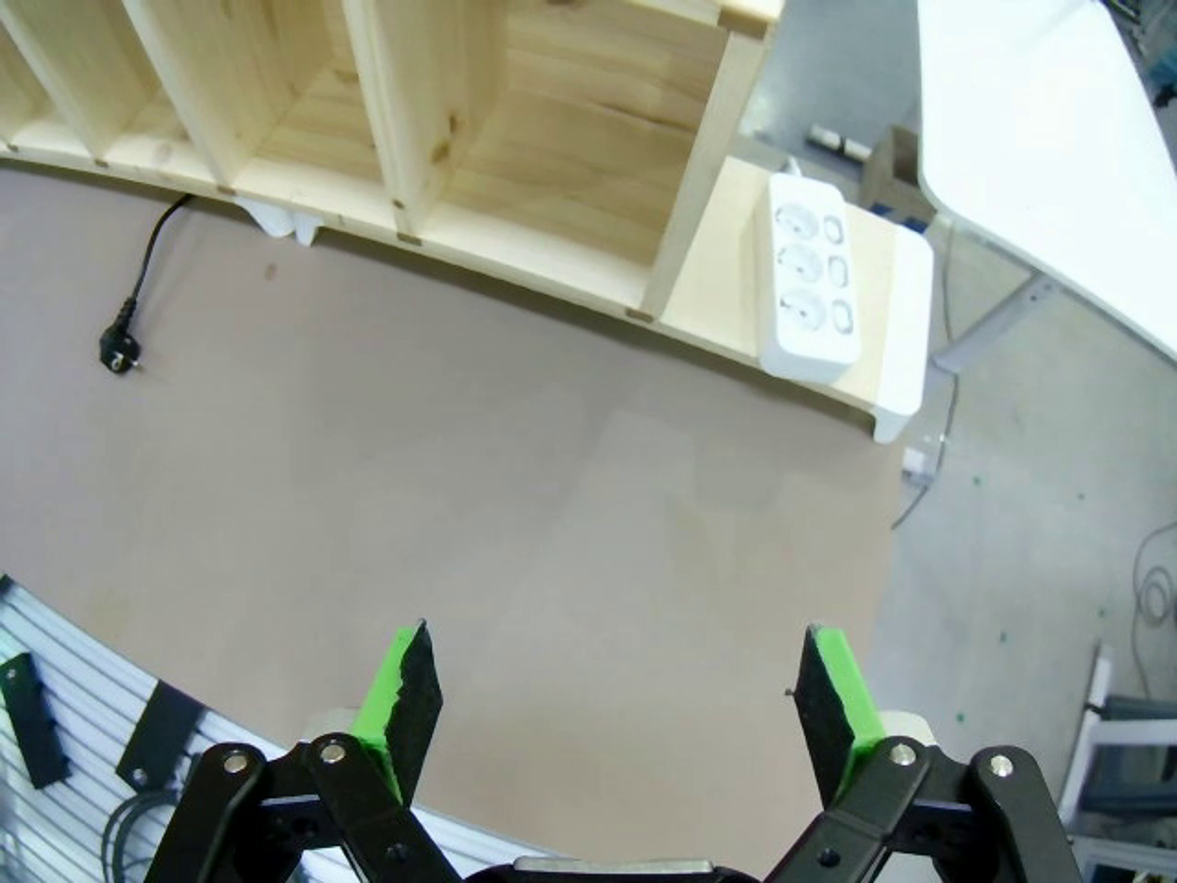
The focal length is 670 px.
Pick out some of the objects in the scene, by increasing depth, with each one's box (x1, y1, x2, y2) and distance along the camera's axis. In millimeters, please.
black power plug: [99, 195, 193, 375], 481 mm
white power strip: [754, 173, 861, 383], 485 mm
wooden shelf unit: [0, 0, 783, 322], 524 mm
white table: [918, 0, 1177, 373], 756 mm
cardboard box: [859, 127, 936, 234], 1574 mm

